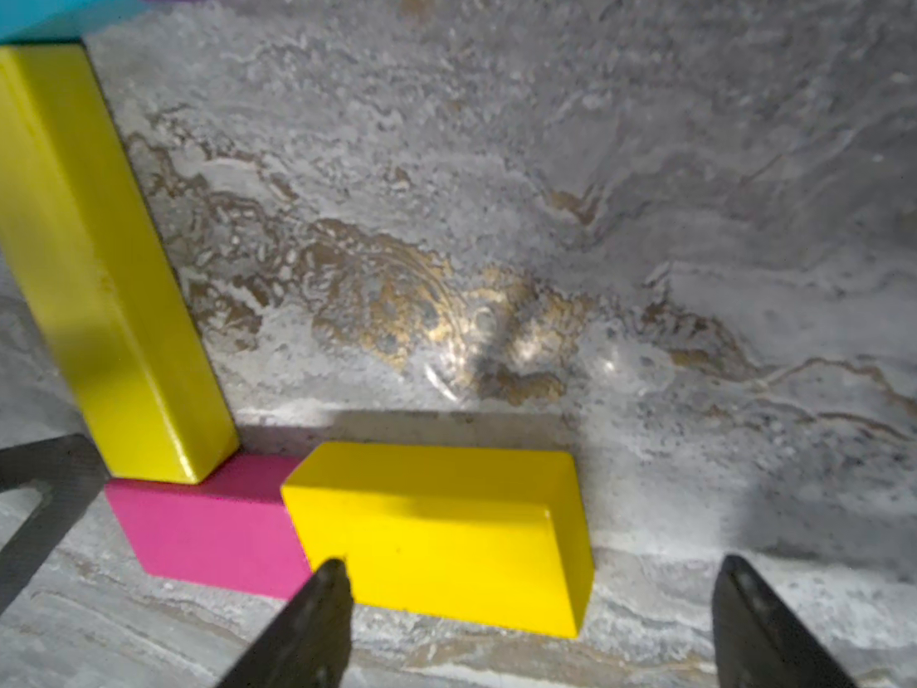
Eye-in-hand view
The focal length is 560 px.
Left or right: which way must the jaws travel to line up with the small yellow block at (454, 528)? Left.
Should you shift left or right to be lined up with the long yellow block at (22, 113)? Left.
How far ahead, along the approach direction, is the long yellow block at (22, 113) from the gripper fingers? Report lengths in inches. 1.7 in.
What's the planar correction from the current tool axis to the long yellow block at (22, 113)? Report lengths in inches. Left: 3.9 in, up: 2.6 in.
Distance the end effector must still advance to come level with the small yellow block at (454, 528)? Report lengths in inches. 0.4 in.
